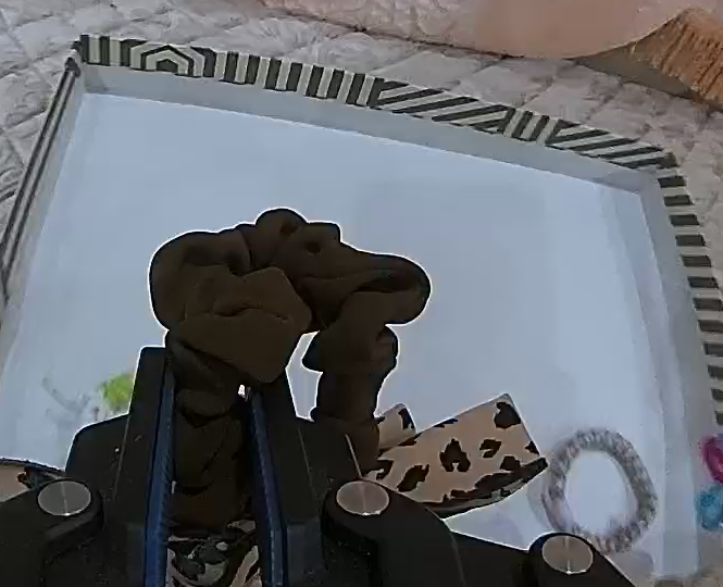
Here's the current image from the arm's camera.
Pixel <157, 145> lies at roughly 300 mm from the camera.
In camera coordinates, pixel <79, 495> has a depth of 76 mm.
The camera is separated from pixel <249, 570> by 120 mm.
